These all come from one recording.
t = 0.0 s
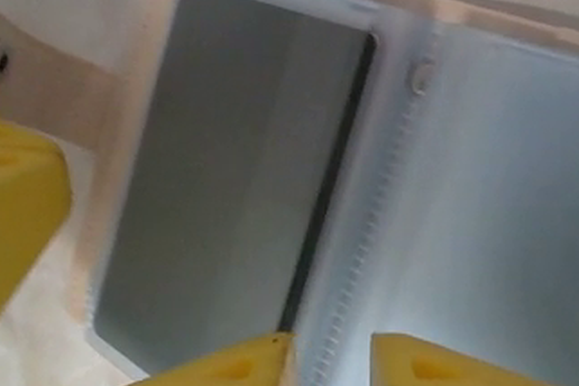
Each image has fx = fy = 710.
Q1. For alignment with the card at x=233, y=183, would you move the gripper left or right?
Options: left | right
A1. left

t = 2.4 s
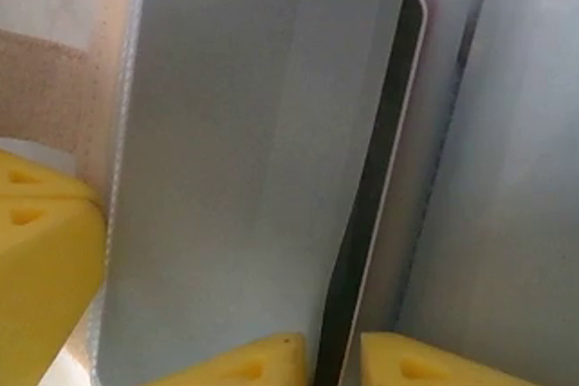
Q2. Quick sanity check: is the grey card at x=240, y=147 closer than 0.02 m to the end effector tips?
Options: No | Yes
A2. No

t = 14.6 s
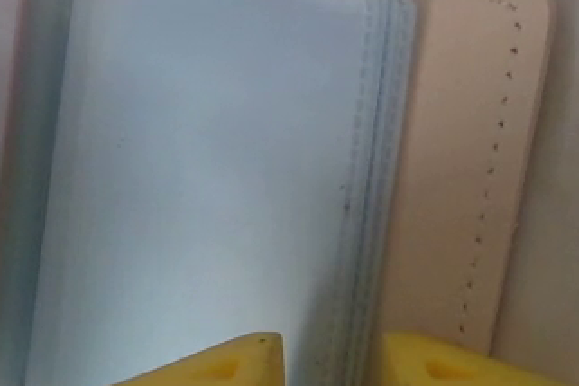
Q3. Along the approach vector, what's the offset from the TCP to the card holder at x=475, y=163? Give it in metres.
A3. 0.007 m.

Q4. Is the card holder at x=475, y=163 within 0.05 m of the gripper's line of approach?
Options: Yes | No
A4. Yes

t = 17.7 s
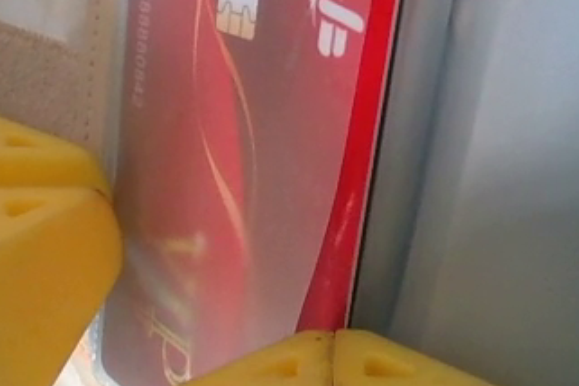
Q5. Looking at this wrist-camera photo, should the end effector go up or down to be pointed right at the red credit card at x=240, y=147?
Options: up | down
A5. up

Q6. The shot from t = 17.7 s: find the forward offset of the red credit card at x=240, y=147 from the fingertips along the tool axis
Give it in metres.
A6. 0.019 m.

